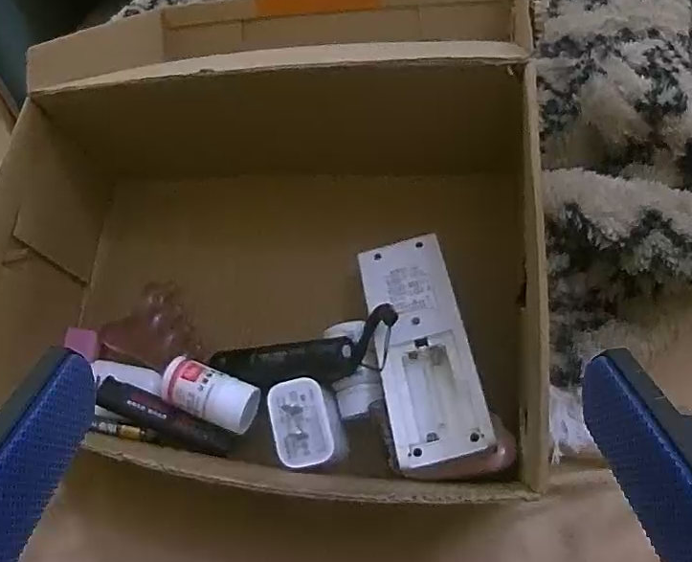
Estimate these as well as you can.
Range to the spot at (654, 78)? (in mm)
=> 313 millimetres.
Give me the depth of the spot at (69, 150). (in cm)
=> 34.0 centimetres.
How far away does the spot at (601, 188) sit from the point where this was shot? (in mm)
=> 282 millimetres.
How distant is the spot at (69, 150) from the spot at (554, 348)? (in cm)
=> 31.0 centimetres.
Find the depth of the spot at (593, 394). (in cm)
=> 11.0 centimetres.
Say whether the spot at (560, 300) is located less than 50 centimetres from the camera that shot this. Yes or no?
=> Yes.
